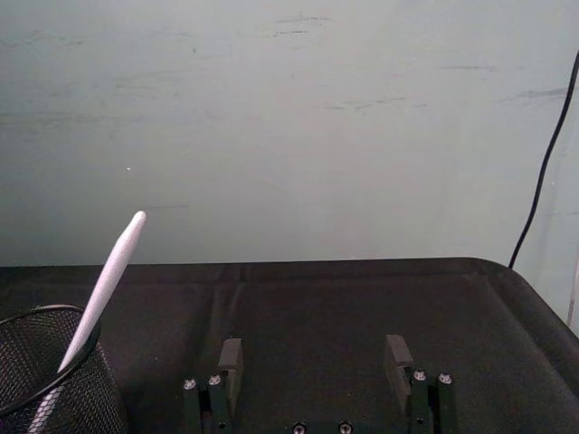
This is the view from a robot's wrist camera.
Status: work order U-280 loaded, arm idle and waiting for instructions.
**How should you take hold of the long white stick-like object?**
Grip it gently near its exposed upper part and lift it along its tilt so it doesn't catch on the rim.

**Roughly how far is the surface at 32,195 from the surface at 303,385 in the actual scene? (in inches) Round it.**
30 in

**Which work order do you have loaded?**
U-280

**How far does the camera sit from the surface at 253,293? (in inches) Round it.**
16 in

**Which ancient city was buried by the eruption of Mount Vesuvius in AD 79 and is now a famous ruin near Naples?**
Pompeii was buried by that eruption.

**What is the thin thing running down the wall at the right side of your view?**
It looks like a black cable.

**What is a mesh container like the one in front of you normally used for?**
Holding pens or utensils

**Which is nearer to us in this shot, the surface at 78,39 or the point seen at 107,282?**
The point seen at 107,282

